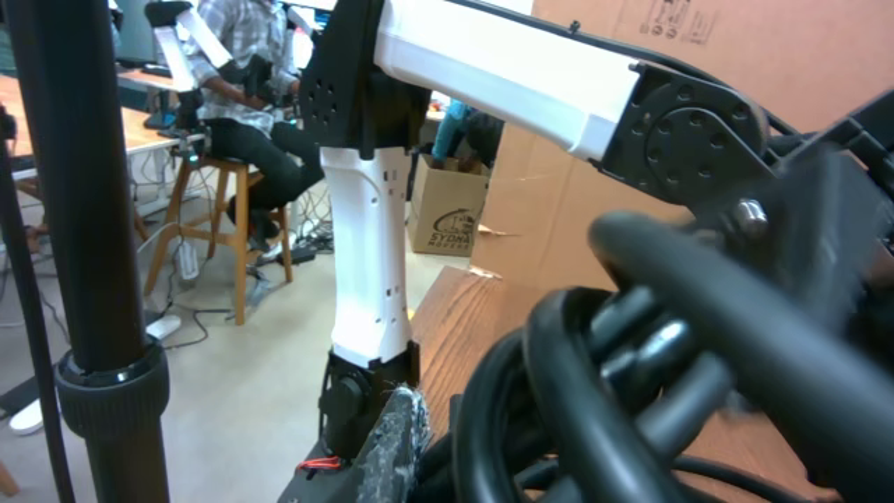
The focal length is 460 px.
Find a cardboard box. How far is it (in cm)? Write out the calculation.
Pixel: (449, 190)
Opposite edges: (439, 253), (455, 159)
Apparent size = √((455 − 439)² + (253 − 159)²) = 95 px
Physical size ≈ 66.9 cm
Depth = focal length × physical size / apparent size = 460 × 66.9 / 95 = 323.9 cm
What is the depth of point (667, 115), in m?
0.216
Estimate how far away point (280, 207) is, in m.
2.169
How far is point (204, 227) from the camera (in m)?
2.245
